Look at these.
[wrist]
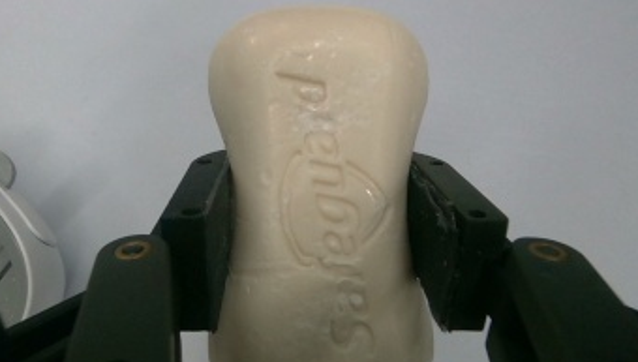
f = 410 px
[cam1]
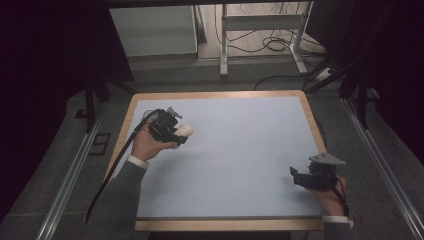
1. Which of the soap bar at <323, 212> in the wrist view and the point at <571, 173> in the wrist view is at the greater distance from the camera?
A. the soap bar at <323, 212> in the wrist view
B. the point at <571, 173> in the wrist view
B. the point at <571, 173> in the wrist view
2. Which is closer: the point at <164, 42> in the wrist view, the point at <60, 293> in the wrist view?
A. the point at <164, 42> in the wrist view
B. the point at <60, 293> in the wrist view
B. the point at <60, 293> in the wrist view
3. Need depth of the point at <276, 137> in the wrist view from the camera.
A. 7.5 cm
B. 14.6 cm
A. 7.5 cm
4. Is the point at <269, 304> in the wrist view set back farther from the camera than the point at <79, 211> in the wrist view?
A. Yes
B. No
B. No
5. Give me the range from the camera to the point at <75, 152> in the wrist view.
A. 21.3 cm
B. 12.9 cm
A. 21.3 cm
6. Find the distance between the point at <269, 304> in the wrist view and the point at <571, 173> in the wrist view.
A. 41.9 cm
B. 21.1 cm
B. 21.1 cm
